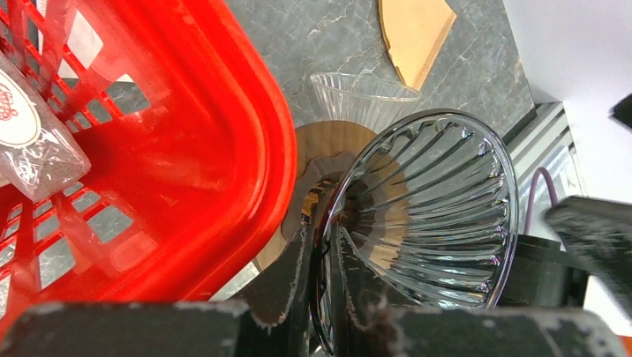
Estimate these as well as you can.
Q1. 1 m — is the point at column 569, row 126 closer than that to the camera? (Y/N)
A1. Y

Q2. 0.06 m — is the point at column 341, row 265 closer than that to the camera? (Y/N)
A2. N

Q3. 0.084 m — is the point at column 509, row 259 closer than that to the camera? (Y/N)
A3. N

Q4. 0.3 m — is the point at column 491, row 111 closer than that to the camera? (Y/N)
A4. N

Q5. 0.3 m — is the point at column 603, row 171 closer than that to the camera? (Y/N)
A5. N

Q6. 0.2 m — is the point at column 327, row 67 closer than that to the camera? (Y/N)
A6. N

